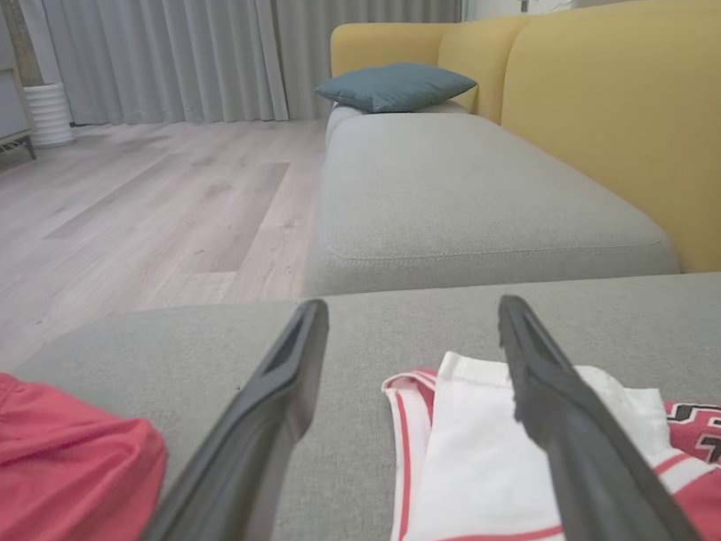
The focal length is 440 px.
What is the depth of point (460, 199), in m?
0.70
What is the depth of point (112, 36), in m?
3.12
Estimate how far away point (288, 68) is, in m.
3.39
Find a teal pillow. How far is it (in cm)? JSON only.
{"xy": [400, 86], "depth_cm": 159.5}
